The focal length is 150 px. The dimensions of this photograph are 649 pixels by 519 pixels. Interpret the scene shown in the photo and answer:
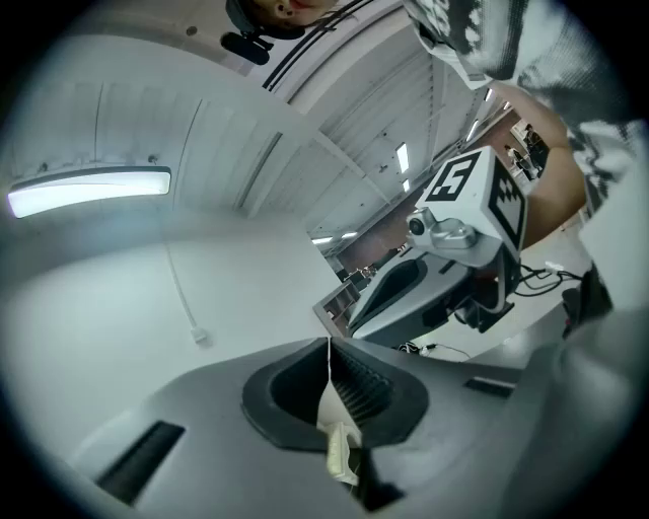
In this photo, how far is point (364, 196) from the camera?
4.116 meters

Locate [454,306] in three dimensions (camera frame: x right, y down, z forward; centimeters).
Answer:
(8.6, 3.1, 8.2)

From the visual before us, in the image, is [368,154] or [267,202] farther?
[368,154]

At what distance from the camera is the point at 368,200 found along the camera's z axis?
4546mm

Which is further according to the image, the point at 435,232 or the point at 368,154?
the point at 368,154

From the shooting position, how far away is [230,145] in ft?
3.684

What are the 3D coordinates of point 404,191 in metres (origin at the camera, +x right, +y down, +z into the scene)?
(2.904, -2.542, 5.010)

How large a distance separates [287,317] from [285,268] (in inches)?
25.48

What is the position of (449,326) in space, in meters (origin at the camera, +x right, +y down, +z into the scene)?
(1.829, 0.991, 1.779)

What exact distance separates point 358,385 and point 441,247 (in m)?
0.115

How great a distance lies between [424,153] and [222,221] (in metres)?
5.496

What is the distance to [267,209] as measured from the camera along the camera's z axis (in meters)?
2.350

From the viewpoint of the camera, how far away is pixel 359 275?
428.2cm

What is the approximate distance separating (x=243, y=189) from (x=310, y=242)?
4.494 ft

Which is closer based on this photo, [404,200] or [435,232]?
[435,232]

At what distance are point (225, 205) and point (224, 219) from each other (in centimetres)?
24.4

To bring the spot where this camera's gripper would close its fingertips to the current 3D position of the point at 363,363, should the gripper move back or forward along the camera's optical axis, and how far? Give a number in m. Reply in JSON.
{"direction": "back", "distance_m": 0.036}

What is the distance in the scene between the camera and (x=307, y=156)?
6.148ft

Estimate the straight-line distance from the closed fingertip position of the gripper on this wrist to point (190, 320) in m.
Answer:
1.339

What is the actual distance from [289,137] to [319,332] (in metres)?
2.083

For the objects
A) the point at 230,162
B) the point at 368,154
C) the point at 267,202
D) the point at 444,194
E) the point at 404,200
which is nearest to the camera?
the point at 444,194

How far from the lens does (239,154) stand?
1.273 meters

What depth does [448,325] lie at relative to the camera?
1807 mm

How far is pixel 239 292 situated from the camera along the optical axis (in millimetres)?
1311

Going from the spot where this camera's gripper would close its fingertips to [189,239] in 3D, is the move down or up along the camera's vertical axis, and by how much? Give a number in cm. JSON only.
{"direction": "up", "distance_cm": 25.0}

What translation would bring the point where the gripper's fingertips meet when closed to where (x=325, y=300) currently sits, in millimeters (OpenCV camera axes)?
(-13, 444, 1708)

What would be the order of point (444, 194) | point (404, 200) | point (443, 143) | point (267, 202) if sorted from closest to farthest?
point (444, 194) → point (267, 202) → point (443, 143) → point (404, 200)
